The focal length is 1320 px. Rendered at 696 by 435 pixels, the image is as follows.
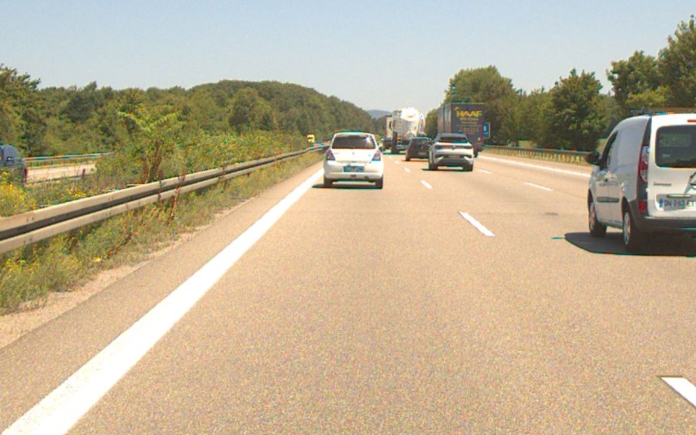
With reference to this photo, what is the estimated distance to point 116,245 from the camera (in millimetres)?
16358

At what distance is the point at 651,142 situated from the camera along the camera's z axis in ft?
55.3

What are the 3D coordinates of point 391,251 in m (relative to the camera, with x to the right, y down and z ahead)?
(0.59, 0.43, 17.74)

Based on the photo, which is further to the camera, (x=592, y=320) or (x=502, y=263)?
(x=502, y=263)

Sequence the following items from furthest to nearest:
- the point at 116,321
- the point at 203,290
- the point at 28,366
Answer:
the point at 203,290, the point at 116,321, the point at 28,366

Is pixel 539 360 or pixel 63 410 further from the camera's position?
pixel 539 360

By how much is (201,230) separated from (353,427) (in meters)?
14.0

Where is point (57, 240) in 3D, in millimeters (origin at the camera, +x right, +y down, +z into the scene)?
(-3044, 223, 13960)

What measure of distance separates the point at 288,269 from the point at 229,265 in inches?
32.0

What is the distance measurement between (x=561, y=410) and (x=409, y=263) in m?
8.58

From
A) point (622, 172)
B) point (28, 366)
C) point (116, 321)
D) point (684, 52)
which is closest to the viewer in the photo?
point (28, 366)

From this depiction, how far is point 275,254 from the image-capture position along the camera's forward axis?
1698 centimetres

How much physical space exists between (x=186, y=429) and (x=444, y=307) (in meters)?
5.14

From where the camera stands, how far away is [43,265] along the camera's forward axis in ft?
43.1

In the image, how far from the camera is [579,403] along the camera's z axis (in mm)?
7677

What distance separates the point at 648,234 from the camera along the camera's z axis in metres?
16.7

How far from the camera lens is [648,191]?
16.5 m

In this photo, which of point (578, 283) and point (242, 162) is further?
point (242, 162)

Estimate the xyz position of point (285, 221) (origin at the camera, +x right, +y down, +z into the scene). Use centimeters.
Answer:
(-109, 5, 2339)

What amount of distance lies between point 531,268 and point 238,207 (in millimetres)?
12769

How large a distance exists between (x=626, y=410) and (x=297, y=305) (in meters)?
4.90

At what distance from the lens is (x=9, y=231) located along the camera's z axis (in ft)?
39.4

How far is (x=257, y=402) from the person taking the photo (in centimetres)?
766
